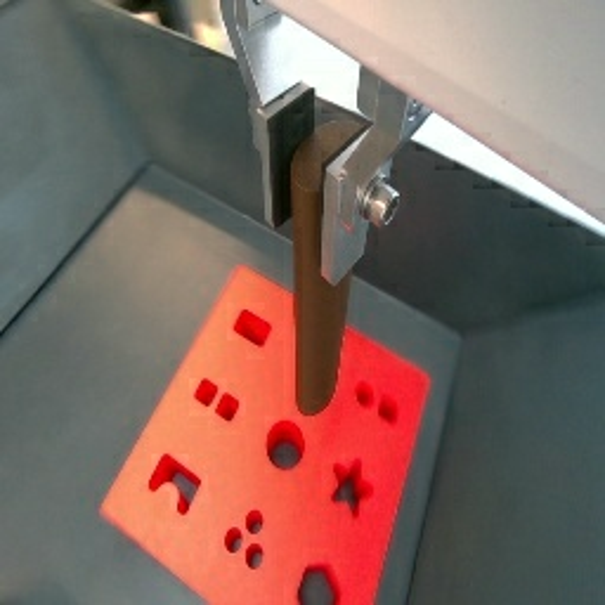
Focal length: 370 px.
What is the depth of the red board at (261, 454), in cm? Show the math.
True span ≈ 22.6 cm
Opposite edges: (164, 399), (392, 529)
Span in pixels = √((392 − 164)² + (529 − 399)²) = 262 px
Depth = focal length × true span / span in pixels = 370 × 22.6 / 262 = 31.9 cm
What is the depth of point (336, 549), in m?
0.307
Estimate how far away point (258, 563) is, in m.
0.312
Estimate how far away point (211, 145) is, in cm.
49.4
